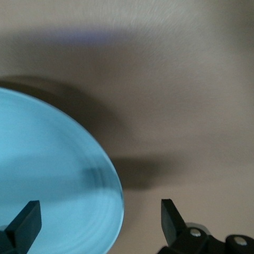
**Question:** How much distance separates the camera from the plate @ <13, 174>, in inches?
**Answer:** 6.9 in

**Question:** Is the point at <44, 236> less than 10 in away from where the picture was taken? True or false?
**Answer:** True

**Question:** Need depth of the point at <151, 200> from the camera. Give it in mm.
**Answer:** 195 mm

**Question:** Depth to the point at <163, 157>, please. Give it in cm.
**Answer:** 17.8 cm

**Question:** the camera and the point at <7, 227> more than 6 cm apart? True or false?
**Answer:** True

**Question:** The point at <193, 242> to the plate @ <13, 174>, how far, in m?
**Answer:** 0.154 m

